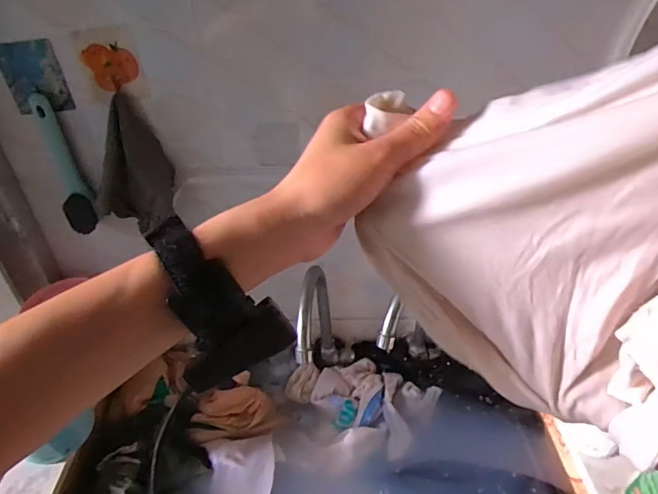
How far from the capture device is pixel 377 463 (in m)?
0.683

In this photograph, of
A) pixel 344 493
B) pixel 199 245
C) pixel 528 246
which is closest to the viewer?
pixel 199 245

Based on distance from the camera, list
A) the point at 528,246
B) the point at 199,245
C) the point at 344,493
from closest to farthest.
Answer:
the point at 199,245 → the point at 528,246 → the point at 344,493

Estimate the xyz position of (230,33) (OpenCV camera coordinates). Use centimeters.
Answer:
(-11.8, -25.5, 53.5)

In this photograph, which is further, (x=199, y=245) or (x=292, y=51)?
(x=292, y=51)

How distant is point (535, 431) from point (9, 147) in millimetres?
893

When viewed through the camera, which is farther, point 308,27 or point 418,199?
point 308,27

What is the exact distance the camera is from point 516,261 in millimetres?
261

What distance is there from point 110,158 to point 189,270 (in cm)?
42.2

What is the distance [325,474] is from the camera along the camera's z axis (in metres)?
0.664

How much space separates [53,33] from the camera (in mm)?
512

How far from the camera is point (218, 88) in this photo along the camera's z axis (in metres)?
0.564

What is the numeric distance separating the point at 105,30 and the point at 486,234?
493mm

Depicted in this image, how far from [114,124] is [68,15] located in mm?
129

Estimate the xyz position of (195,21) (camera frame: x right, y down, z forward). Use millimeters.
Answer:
(-157, -266, 525)

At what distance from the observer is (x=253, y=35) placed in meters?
0.538

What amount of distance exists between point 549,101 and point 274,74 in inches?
15.56

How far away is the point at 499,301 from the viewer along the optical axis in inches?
10.88

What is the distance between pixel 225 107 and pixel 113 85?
137mm

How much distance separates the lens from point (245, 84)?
0.563 m

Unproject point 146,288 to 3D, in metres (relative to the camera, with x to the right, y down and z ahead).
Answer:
(-0.092, 0.021, 0.223)

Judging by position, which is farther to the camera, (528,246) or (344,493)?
(344,493)

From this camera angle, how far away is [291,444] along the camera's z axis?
2.283ft
